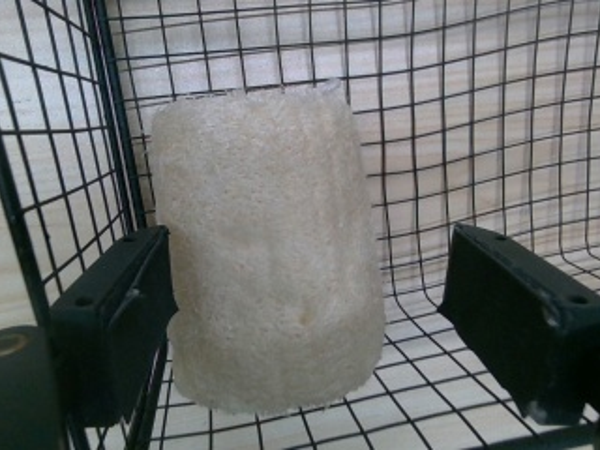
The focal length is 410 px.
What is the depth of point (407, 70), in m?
0.15
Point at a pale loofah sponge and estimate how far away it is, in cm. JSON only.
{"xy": [276, 329], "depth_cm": 9.5}
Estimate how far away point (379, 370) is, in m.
0.18
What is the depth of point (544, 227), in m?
0.18
